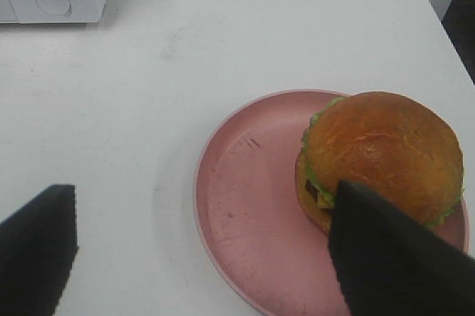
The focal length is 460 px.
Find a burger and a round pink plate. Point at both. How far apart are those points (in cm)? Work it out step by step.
Burger: at (386, 152), depth ~ 29.8 cm
Round pink plate: at (249, 198), depth ~ 38.2 cm
Difference in the image plane ~ 9.4 cm
Depth difference = 38.2 - 29.8 = 8.4 cm
Straight-line distance = sqrt(difference in the image plane**2 + depth difference**2) = sqrt(9.4**2 + 8.4**2) = 12.6 cm
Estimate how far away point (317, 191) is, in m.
0.340
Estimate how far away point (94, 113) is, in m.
0.452
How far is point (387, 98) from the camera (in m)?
0.320
